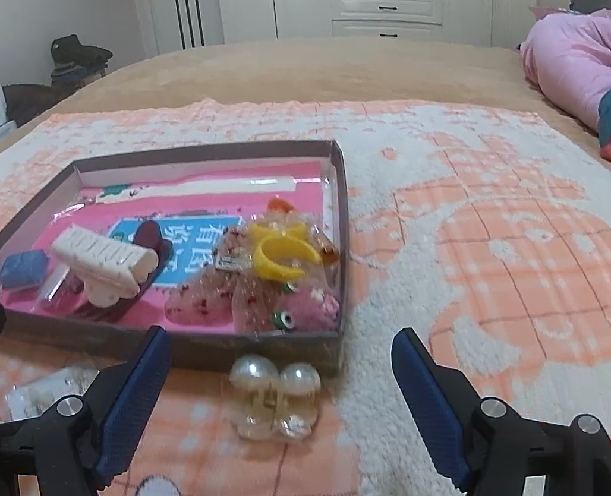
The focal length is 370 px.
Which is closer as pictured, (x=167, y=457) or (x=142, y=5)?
(x=167, y=457)

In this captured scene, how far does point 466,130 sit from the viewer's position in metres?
0.46

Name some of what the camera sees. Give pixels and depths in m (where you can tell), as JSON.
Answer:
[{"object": "yellow bangle", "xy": [285, 257]}, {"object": "peach-and-white blanket", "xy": [493, 266], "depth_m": 0.242}, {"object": "shallow cardboard tray", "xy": [261, 346], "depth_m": 0.169}, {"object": "small blue box", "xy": [22, 270], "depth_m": 0.227}, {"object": "white hair clip", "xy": [107, 266], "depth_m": 0.195}]

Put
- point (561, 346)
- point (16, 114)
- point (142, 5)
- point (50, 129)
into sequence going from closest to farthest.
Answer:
1. point (561, 346)
2. point (50, 129)
3. point (16, 114)
4. point (142, 5)

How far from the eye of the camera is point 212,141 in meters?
0.45

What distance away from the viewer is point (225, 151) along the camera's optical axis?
349 millimetres

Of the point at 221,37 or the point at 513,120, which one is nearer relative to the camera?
the point at 513,120

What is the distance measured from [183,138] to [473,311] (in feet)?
1.37

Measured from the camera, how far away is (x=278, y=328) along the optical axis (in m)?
0.18

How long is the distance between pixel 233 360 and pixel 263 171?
220 millimetres

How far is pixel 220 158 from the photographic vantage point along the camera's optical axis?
1.155 ft

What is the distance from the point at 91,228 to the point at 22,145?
47.3cm

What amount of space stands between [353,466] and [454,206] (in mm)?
235

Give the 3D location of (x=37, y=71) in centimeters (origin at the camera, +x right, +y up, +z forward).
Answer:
(-168.2, 112.2, 164.5)

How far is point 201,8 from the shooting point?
8.380 ft

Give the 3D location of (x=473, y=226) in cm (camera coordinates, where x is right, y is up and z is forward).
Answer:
(14.0, 1.7, 28.0)

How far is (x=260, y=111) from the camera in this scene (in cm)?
51.6

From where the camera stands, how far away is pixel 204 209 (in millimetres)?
318
